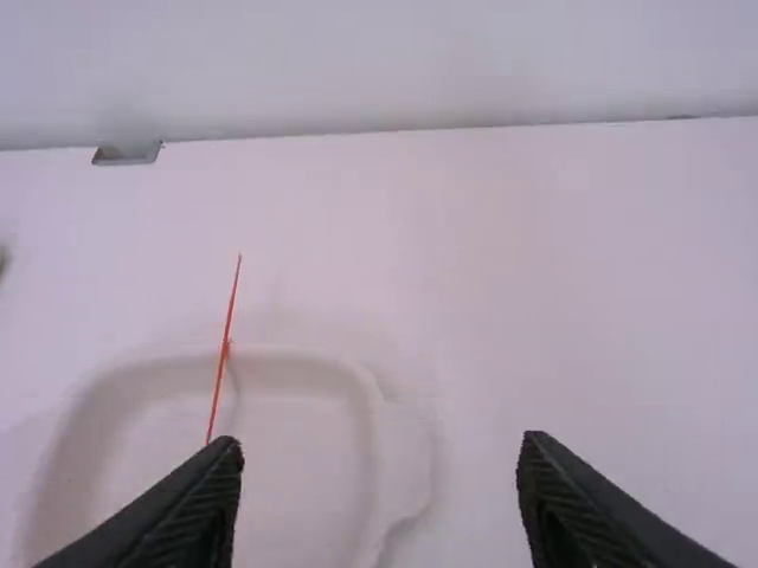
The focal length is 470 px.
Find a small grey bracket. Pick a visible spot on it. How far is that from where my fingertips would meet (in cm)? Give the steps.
Where the fingertips would meet: at (383, 459), depth ≈ 9.5 cm
Small grey bracket: at (109, 154), depth ≈ 46.7 cm
Forward = object depth − fingertip depth = 46.7 − 9.5 = 37.2 cm
Right of the fingertips ≈ -27.6 cm
Down from the fingertips ≈ -17.2 cm
Total distance = √(forward² + right² + down²) = √(37.2² + (-27.6)² + (-17.2)²) = 49.4 cm
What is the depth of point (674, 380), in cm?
31.0
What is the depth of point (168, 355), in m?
0.29
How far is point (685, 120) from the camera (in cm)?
47.2
